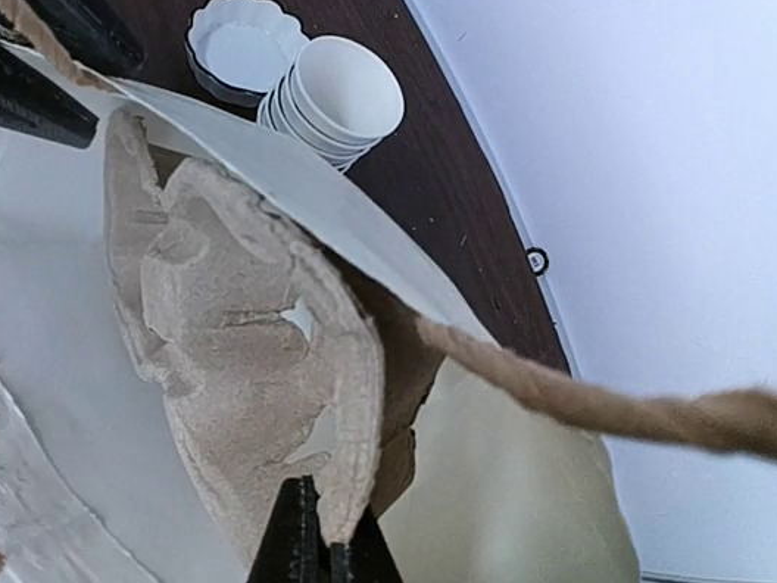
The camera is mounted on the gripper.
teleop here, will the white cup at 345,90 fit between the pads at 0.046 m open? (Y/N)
N
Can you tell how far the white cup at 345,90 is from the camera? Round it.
0.36 m
